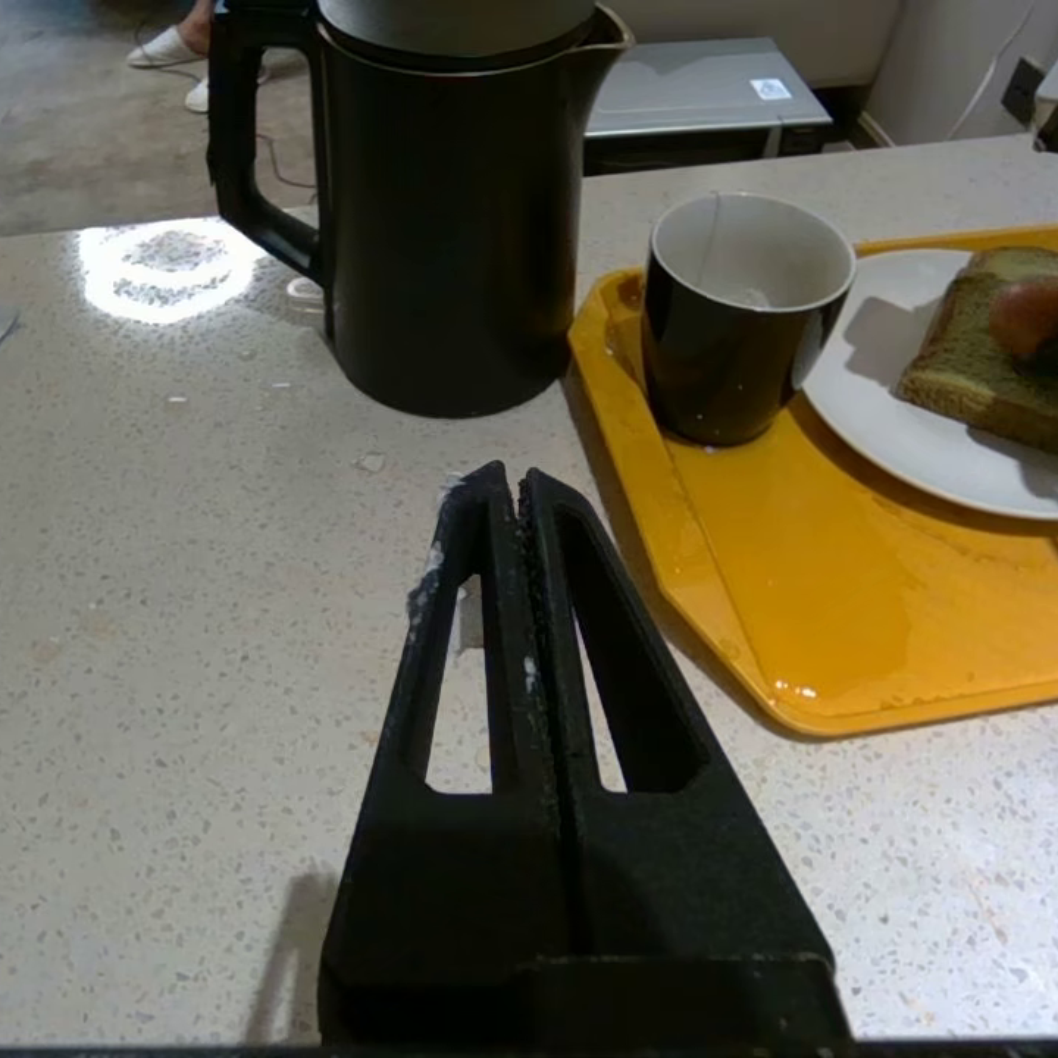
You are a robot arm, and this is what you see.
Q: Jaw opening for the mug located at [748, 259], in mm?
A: Best guess: 81 mm.
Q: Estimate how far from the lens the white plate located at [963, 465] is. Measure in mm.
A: It's 461 mm away.
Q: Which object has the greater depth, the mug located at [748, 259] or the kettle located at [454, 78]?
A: The mug sits farther back.
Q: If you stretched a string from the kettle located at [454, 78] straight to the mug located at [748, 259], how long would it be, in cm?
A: About 18.7 cm apart.
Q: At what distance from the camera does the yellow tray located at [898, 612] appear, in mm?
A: I'd say 418 mm.
